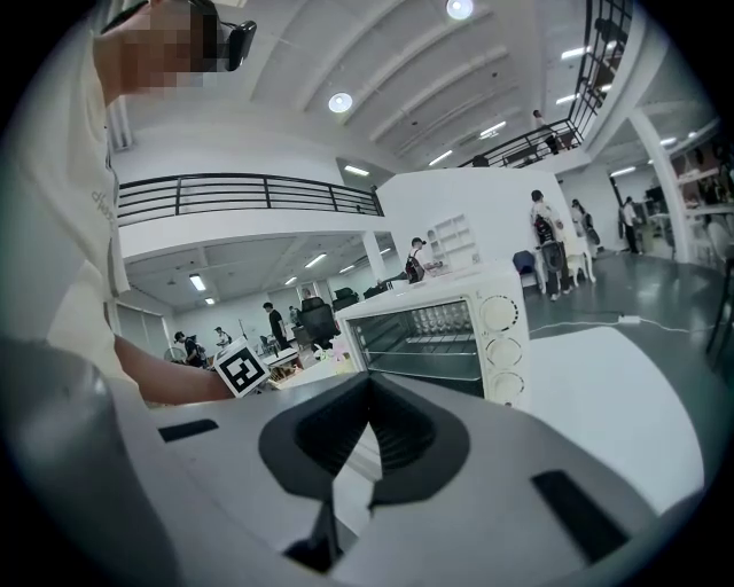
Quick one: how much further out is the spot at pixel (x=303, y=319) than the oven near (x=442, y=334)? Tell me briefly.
The spot at pixel (x=303, y=319) sits 1.79 metres further back.
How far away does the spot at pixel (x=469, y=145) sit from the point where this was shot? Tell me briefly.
Somewhere near 5.36 metres.
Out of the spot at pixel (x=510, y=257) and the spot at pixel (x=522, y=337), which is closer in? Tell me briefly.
The spot at pixel (x=522, y=337) is closer.
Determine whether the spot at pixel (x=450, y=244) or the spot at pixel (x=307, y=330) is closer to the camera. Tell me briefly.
The nearer one is the spot at pixel (x=307, y=330).
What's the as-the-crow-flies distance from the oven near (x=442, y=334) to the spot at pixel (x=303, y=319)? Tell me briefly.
approx 2.14 metres
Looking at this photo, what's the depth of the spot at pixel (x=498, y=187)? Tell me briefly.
The spot at pixel (x=498, y=187) sits about 2.63 metres away.
